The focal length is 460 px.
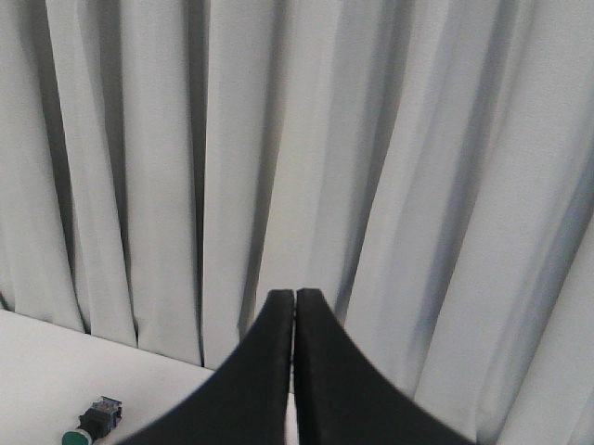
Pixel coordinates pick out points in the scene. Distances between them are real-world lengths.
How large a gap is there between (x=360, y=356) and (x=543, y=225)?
1.620ft

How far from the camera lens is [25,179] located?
665mm

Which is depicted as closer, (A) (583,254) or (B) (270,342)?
(B) (270,342)

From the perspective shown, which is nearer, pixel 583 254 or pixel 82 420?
pixel 583 254

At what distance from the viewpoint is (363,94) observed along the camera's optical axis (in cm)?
50.9

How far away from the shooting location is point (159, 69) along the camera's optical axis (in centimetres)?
53.9

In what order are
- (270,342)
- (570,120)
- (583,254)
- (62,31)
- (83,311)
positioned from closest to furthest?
1. (270,342)
2. (570,120)
3. (583,254)
4. (62,31)
5. (83,311)

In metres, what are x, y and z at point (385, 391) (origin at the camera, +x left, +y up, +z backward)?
(-0.014, -0.028, -0.070)

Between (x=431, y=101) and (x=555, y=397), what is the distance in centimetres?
40.2

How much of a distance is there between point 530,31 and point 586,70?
63mm

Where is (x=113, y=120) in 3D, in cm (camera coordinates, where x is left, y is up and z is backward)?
(24.2, 12.3, -61.7)

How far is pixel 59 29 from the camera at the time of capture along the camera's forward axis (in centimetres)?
55.5

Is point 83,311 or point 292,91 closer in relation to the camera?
point 292,91

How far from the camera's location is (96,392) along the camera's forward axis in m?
0.656

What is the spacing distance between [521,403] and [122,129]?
0.645 meters

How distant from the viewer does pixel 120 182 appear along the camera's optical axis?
2.169ft

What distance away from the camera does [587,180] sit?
1.632 feet

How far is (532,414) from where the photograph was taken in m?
0.598

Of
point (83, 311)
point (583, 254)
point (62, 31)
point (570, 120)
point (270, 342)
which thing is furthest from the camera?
point (83, 311)

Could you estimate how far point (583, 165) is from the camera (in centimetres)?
48.3

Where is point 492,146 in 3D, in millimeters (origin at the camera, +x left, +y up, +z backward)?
(-217, 72, -504)

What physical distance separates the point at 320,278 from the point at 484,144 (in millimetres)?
258

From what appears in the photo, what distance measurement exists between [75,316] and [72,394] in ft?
0.555
